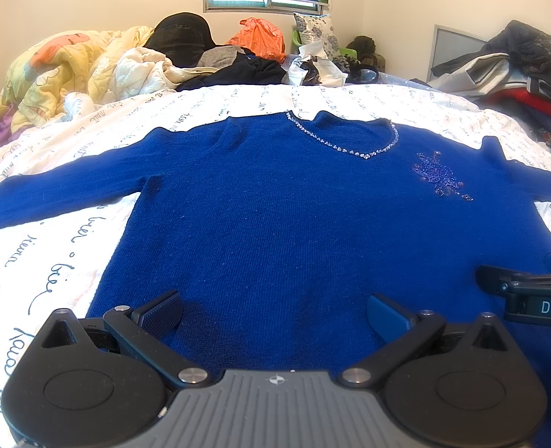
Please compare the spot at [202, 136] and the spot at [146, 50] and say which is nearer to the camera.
The spot at [202, 136]
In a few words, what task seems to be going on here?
Folding a piece of clothing
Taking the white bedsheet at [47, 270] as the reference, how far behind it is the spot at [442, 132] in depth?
25.3 centimeters
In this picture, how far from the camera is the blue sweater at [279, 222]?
19.7 centimeters
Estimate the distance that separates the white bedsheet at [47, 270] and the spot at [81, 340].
14.8 centimeters
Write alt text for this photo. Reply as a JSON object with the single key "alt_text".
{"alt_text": "A blue long-sleeved top with a beaded neckline lies spread out on a white patterned sheet in front of a black gripper, with piles of fabric and bags in the background."}
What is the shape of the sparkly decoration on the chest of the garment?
A flower-like burst
